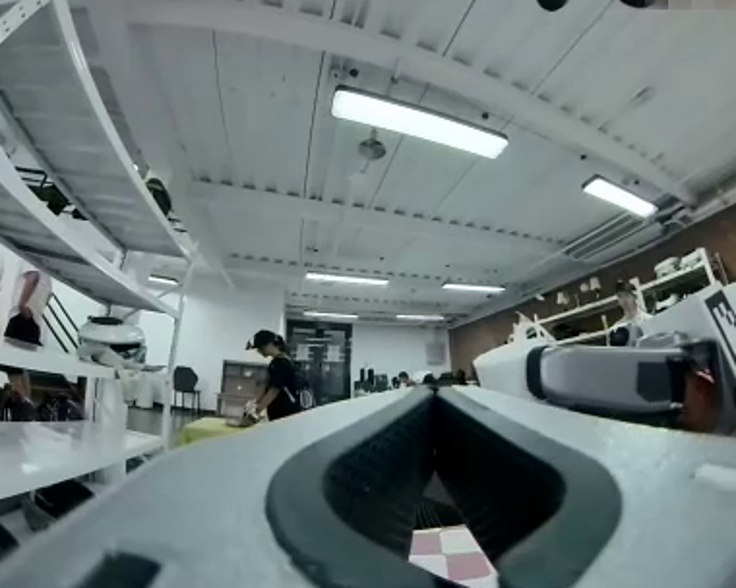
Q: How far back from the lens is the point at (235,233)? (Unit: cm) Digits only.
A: 400.0
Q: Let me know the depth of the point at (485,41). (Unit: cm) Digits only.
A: 129.6
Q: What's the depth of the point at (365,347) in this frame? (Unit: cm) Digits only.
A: 533.2
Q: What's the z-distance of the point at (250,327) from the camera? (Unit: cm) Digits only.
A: 548.4
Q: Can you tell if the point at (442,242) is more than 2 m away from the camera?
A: Yes.
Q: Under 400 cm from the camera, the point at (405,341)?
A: No.
